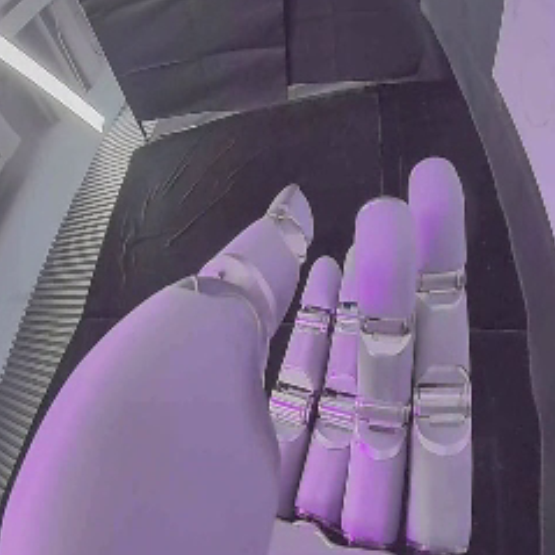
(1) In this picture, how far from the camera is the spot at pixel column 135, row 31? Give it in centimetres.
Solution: 102.6 centimetres.
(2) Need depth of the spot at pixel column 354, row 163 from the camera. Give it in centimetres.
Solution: 97.6 centimetres.
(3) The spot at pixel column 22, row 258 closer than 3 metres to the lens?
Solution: Yes.
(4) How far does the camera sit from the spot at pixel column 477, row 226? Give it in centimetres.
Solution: 78.9 centimetres.
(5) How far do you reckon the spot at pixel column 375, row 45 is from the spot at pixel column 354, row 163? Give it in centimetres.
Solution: 42.5 centimetres.
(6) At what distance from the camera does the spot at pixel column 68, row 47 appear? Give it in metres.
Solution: 2.041 metres.
